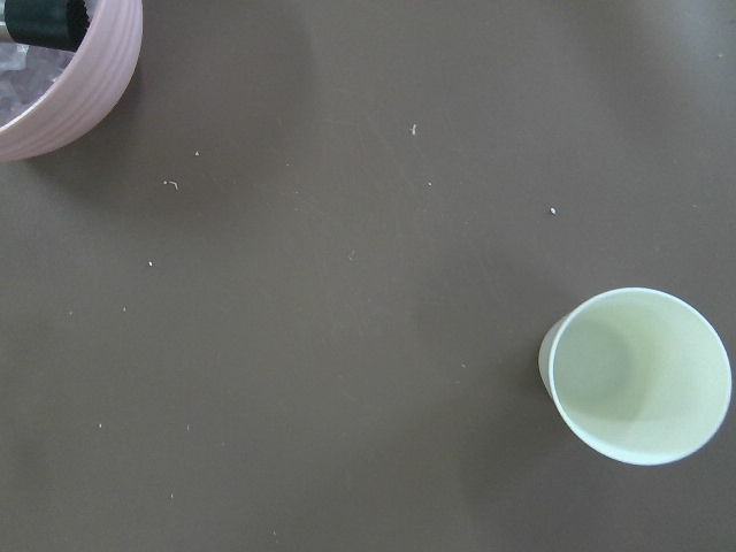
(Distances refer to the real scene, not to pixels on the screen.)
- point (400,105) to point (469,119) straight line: 4.5 cm.
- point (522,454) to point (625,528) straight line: 6.9 cm.
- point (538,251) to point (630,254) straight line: 5.3 cm.
